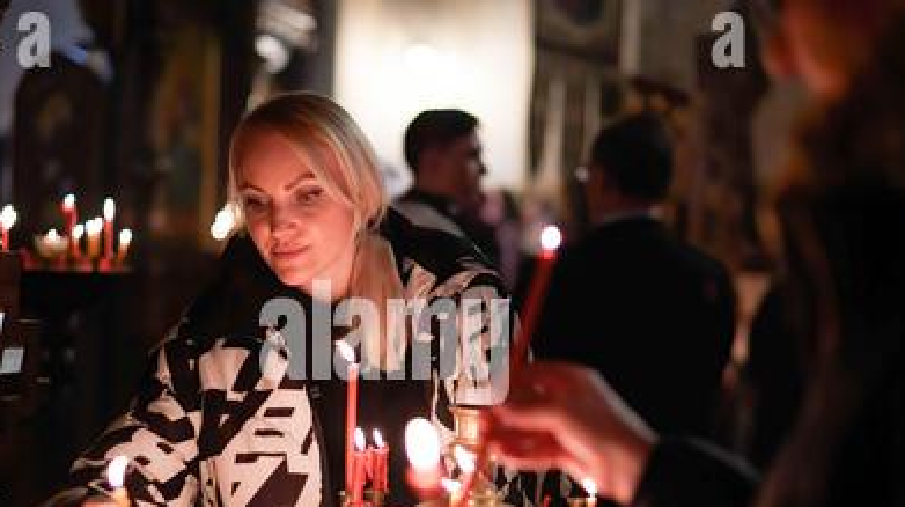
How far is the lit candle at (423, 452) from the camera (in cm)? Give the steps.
Endpoints: (420, 417), (422, 497)
True span ≈ 9.4 cm
Span in pixels = √((422 - 420)² + (497 - 417)²) = 80 px
Focal length ≈ 1710 px
Depth = focal length · true span / span in pixels = 1710 · 9.4 / 80 = 200.9 cm
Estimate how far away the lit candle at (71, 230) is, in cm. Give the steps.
Endpoints: (67, 193), (77, 258)
True span ≈ 18.0 cm
Span in pixels = √((77 - 67)² + (258 - 193)²) = 66 px
Depth = focal length · true span / span in pixels = 1710 · 18.0 / 66 = 466.4 cm
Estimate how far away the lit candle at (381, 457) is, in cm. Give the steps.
Endpoints: (377, 428), (375, 494)
True span ≈ 9.0 cm
Span in pixels = √((377 - 375)² + (494 - 428)²) = 66 px
Depth = focal length · true span / span in pixels = 1710 · 9.0 / 66 = 233.2 cm
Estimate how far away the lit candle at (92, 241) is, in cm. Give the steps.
Endpoints: (93, 218), (93, 260)
True span ≈ 12.3 cm
Span in pixels = 260 - 218 = 42 px
Depth = focal length · true span / span in pixels = 1710 · 12.3 / 42 = 500.8 cm
